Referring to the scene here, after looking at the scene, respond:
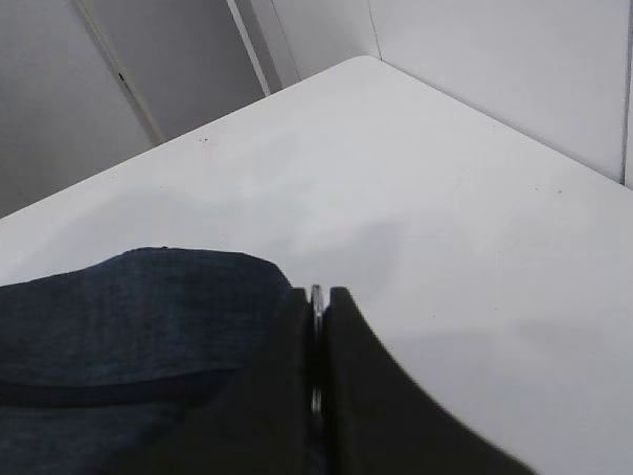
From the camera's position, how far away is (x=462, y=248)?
42.6cm

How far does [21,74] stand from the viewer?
45.36 inches

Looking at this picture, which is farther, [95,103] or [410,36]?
[95,103]

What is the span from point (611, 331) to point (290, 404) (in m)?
0.33

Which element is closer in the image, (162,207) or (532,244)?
(532,244)

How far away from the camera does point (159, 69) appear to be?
128.8 centimetres

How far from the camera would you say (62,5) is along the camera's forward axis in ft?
3.62

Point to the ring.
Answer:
(316, 297)

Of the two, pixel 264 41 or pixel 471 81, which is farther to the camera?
pixel 264 41

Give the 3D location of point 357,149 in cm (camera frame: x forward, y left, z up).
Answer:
(59.6, -4.8, 10.4)

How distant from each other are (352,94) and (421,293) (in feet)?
1.30

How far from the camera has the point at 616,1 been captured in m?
0.35

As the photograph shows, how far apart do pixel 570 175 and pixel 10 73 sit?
118.0 cm

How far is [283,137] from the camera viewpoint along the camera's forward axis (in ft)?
2.23

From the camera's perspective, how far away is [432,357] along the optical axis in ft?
1.17

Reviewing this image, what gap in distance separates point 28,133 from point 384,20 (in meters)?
0.94

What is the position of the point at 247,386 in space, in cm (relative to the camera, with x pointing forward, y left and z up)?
(8.1, 1.1, -2.3)

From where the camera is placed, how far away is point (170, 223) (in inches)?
23.60
